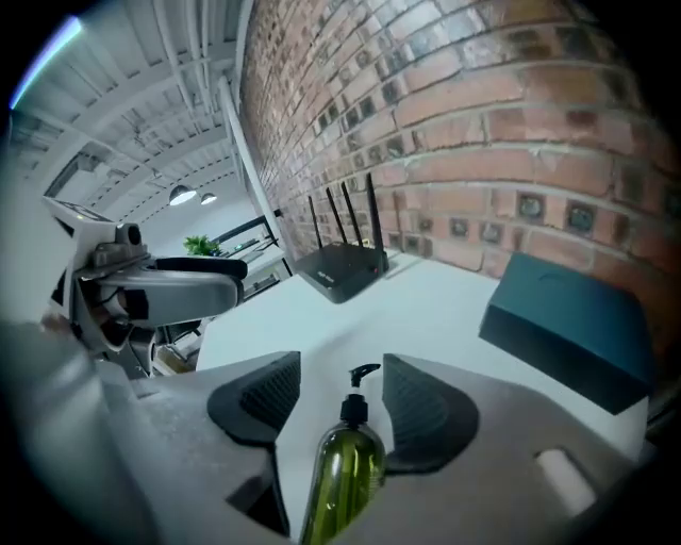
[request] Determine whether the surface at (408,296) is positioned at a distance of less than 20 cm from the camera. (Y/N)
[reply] N
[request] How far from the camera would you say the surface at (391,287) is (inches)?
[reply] Maybe 12.7 in.
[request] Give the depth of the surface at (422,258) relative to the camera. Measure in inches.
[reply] I'd say 15.1 in.
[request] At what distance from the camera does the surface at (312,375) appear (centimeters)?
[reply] Roughly 21.0 cm from the viewpoint.
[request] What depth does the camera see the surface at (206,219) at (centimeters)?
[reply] Around 426.2 cm.
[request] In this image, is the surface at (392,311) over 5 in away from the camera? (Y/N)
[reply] Y
